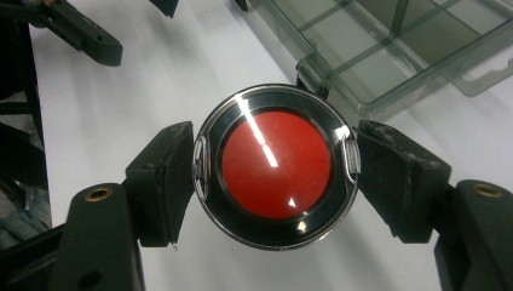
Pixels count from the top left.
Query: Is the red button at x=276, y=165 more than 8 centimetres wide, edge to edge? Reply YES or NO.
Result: NO.
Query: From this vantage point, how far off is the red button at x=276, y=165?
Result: Somewhere near 8.5 centimetres.
